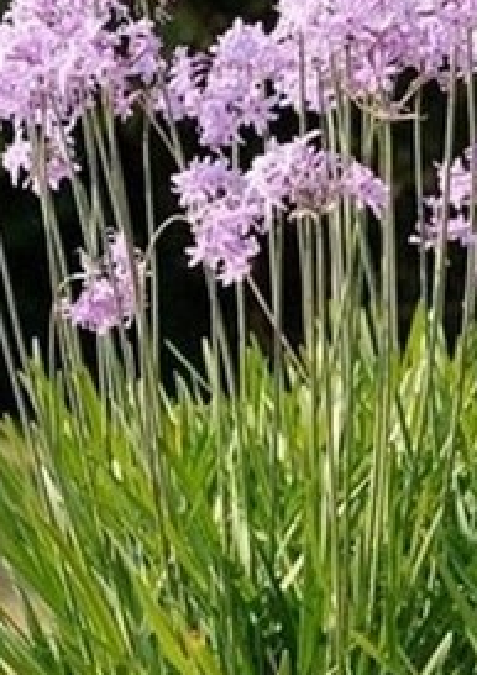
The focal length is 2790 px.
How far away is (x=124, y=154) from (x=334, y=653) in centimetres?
727

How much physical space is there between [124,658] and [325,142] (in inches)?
22.6

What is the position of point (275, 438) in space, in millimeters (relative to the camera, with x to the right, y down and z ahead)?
(39, 107, 2946)

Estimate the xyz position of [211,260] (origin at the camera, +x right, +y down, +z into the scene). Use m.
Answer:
(-0.03, -0.07, 2.73)

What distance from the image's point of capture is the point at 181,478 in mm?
3069

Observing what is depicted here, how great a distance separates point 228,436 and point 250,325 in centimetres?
575

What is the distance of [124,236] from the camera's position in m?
2.81

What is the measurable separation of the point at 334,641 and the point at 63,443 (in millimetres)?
517

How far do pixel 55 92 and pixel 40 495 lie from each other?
0.49 metres

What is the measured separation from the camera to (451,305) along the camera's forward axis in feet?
27.3

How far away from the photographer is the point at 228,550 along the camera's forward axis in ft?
9.69

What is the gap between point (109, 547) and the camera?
299 cm

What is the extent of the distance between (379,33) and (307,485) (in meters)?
0.47

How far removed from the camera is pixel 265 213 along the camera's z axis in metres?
2.77

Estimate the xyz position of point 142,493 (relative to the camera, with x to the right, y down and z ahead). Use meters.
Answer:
(-0.10, 0.17, 3.01)

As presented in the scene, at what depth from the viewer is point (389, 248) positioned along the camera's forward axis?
2.72 m

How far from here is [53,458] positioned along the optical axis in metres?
2.97

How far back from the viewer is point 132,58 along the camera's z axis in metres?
2.82
